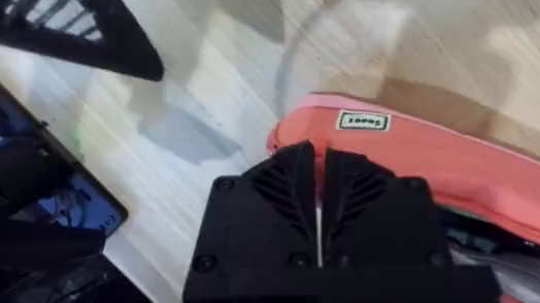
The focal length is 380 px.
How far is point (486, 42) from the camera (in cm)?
26.7
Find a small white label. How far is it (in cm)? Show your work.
Position in the image: (356, 120)
Edge pixels: (337, 119), (390, 121)
Apparent size = √((390 − 337)² + (121 − 119)²) = 53 px
Real size ≈ 3.7 cm
Distance = focal length × real size ÷ apparent size = 380 × 3.7 ÷ 53 = 26.5 cm
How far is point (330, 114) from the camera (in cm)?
27.3
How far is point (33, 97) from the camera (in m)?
0.366
